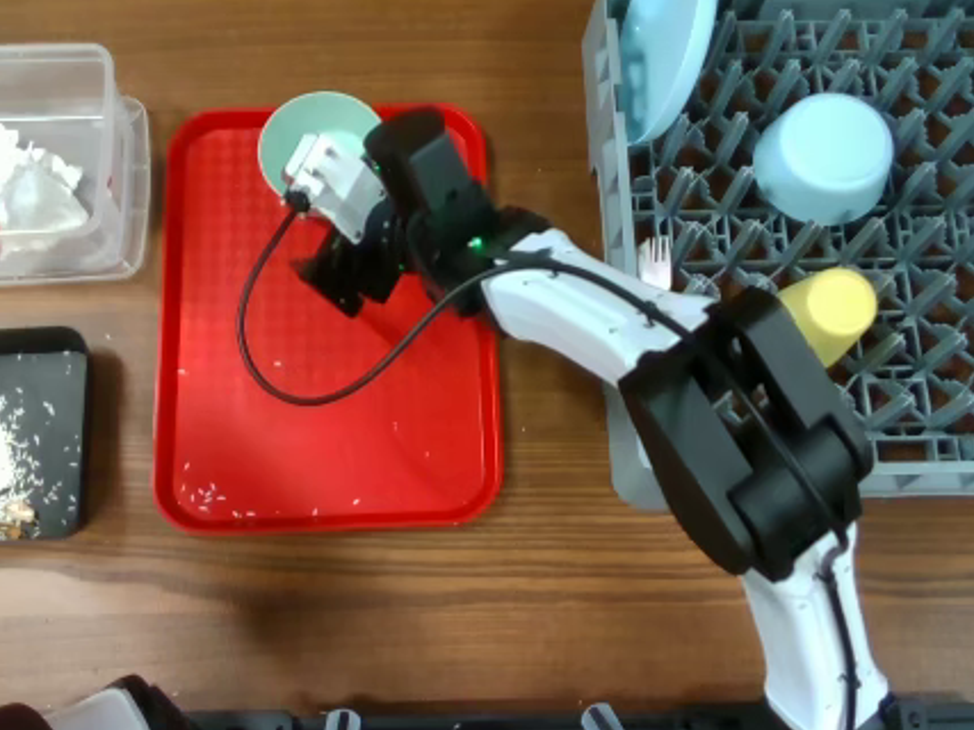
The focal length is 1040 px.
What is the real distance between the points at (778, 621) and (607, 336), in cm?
19.6
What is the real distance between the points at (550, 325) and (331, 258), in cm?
24.7
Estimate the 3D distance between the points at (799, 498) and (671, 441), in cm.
7.6
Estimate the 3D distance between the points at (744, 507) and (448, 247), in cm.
30.5
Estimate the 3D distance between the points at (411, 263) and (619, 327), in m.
0.267
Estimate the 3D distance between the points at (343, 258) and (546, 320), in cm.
23.7
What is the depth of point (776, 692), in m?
0.679
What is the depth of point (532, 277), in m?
0.646
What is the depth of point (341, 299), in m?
0.852
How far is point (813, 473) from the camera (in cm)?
52.8
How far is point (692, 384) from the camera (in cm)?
51.3
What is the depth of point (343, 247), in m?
0.820
